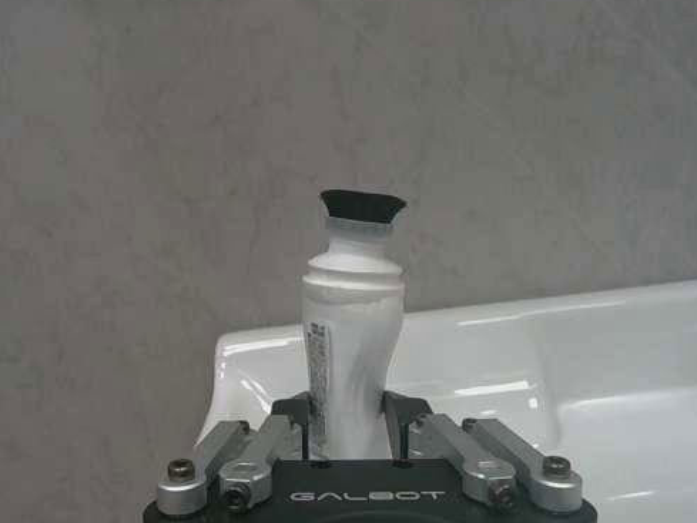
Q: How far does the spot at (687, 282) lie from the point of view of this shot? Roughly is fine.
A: approximately 15 in
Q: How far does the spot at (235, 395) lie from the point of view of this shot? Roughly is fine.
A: approximately 13 in
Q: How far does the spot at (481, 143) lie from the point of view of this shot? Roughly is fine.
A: approximately 14 in
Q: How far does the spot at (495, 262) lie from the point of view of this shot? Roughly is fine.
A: approximately 15 in
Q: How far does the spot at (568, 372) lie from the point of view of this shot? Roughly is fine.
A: approximately 14 in
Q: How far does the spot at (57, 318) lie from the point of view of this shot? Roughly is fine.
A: approximately 15 in
